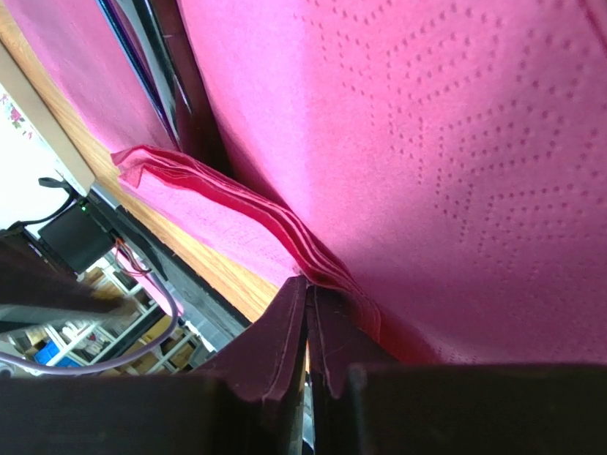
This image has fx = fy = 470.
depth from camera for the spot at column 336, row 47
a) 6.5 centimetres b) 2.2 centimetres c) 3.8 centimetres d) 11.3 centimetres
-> a)
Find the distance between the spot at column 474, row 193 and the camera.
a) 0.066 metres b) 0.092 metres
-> a)
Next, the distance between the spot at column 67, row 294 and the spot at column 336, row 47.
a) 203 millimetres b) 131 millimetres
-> b)
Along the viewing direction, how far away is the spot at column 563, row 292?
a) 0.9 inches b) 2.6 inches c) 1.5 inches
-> b)
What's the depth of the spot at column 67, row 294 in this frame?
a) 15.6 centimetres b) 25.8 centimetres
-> a)
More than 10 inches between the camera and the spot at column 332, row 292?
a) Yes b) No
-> b)
